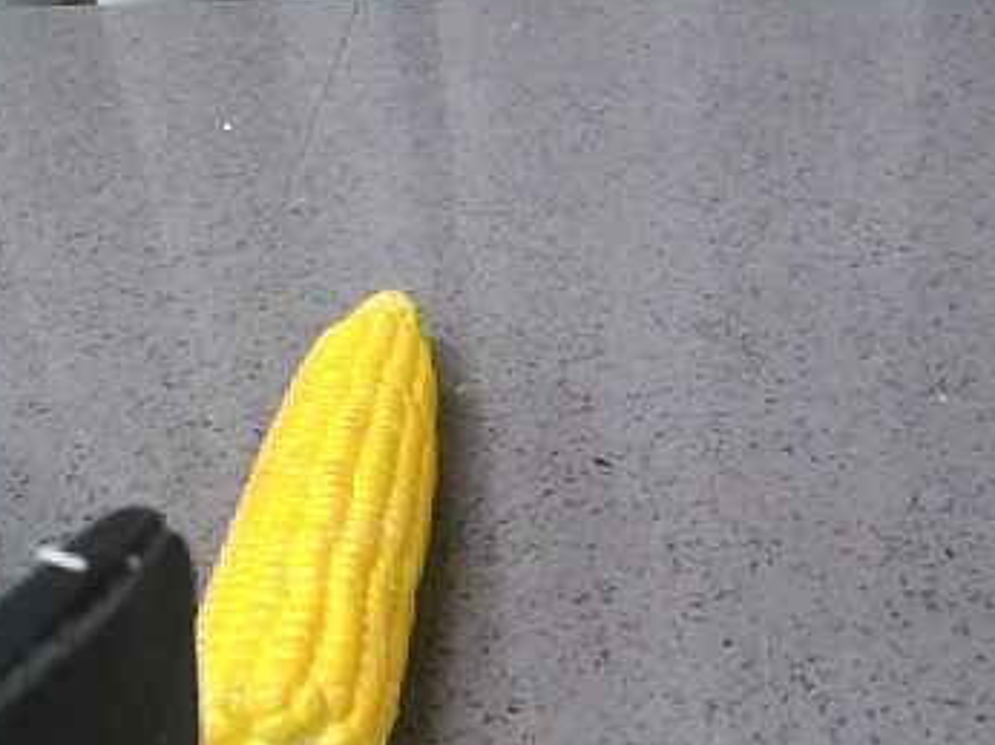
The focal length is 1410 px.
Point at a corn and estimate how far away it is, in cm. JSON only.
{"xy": [306, 611], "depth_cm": 30.1}
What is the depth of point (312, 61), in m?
0.649
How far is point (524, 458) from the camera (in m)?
0.413
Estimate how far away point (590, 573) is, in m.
0.373
